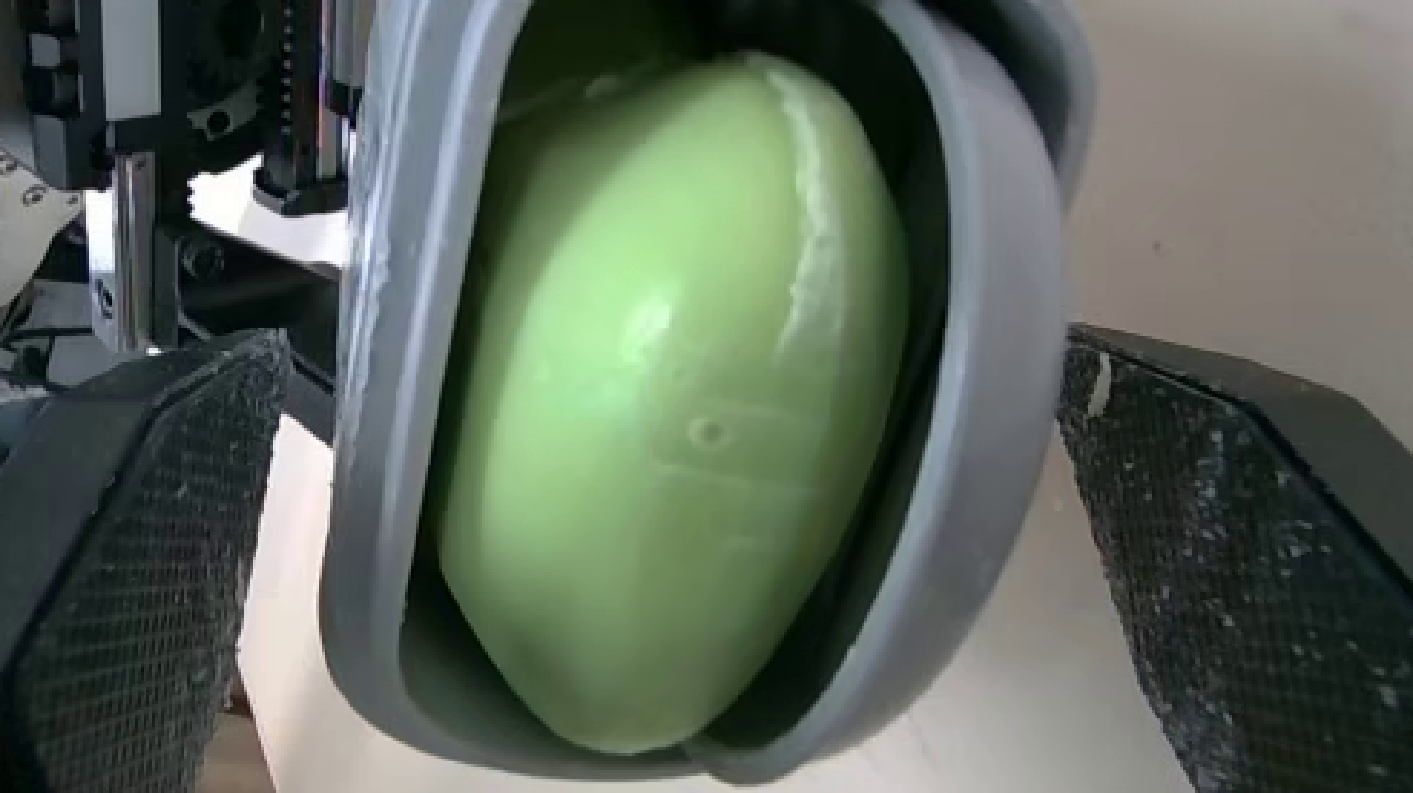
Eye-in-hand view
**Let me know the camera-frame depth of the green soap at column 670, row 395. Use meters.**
0.064 m

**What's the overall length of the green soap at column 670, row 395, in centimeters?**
4.7 cm

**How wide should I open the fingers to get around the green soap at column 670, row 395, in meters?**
0.028 m

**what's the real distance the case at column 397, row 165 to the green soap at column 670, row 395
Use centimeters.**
2.2 cm

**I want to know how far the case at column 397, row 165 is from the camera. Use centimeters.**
6.9 cm

